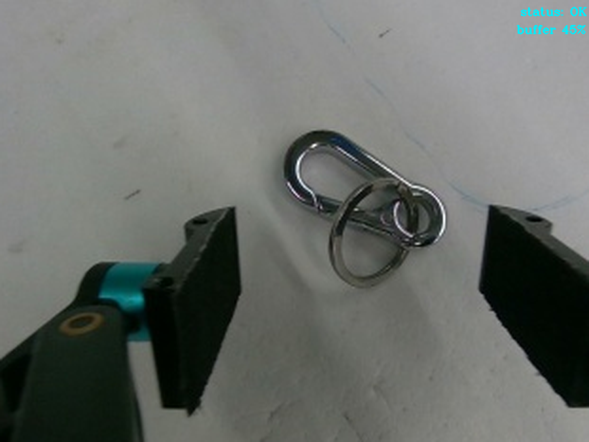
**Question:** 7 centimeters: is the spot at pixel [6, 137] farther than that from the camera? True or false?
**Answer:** True.

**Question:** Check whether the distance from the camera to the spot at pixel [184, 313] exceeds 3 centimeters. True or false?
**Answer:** True.

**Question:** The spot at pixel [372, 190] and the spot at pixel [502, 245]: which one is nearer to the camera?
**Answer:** The spot at pixel [502, 245].

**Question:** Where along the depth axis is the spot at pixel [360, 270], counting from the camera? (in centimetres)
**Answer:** 12.3 centimeters.

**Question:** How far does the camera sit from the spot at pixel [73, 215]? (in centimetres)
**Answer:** 12.1 centimeters.

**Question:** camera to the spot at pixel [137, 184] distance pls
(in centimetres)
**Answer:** 12.2 centimeters.

